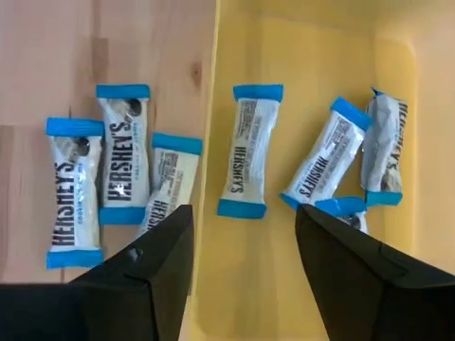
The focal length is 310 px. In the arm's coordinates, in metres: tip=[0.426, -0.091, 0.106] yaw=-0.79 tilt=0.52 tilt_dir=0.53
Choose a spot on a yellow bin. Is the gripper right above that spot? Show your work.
Yellow bin: pixel (425, 48)
Where the gripper would land: (216, 218)
Offset right in the image ~ 0.166 m
Offset up in the image ~ 0.133 m
Image right, in the arm's axes = (cos(yaw), sin(yaw)) = (cos(-0.79), sin(-0.79)) = (0.704, -0.710)
Image up, in the arm's axes = (-sin(yaw), cos(yaw)) = (0.710, 0.704)
Move = offset right * image right + offset up * image up = 0.166 * (0.704, -0.710) + 0.133 * (0.710, 0.704) = (0.211, -0.024) m
New position = tip + move = (0.426, -0.091) + (0.211, -0.024) = (0.637, -0.115) m
Length of the move = sqrt(0.211**2 + (-0.024)**2) = 0.212 m
Lined up (within 0.02 m)? 0.212 >= 0.02, so no
